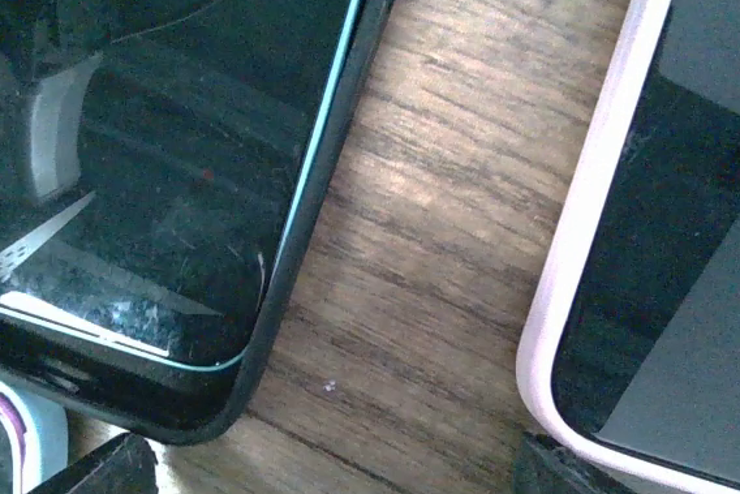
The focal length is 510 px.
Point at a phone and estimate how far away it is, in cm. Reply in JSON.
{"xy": [631, 360], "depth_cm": 8.3}
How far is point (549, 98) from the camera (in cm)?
9.4
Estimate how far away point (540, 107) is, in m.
0.094
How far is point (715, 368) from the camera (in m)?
0.082
